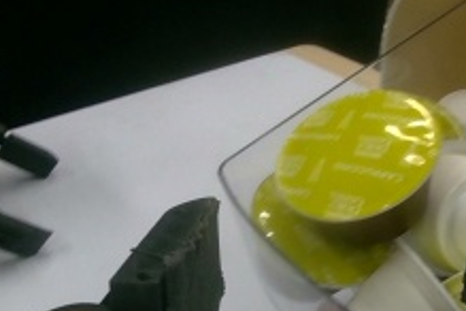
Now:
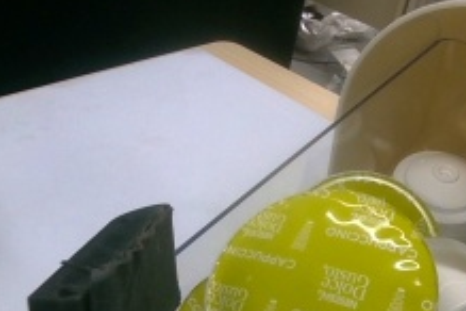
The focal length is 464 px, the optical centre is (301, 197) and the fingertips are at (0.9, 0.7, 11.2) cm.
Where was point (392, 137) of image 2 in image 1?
[436, 79]
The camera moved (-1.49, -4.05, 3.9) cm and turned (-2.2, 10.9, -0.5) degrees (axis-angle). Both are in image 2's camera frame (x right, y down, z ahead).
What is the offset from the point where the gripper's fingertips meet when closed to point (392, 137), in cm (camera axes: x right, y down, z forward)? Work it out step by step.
Same point in image 1: (436, 79)
Lens distortion: small
Corrected for the turn = (436, 79) rotated by (2.2, -10.9, 0.5) degrees = (346, 65)
Parallax in y = 65 - 137 = -72 px
Pixels from centre = 65 - 197 = -132 px
Depth = (focal length * move down - pixels from centre * move ahead) / parallax = (464 * (-4.05) - (-132) * 3.9) / (-72) = (-1879.2 - (-514.8)) / (-72) = -1364.4 / (-72) = 19.0 cm
Right of the camera = (x - centre x) * depth / focal length = (392 - 301) * 19.0 / 464 = 3.7 cm
Down from the camera = (y - centre y) * depth / focal length = (137 - 197) * 19.0 / 464 = -2.5 cm
Offset = (right, down, depth) - fingertips = (3.7, -2.5, 19.0) - (0.9, 0.7, 11.2) = (2.8, -3.2, 7.8) cm
Between the fingers? no
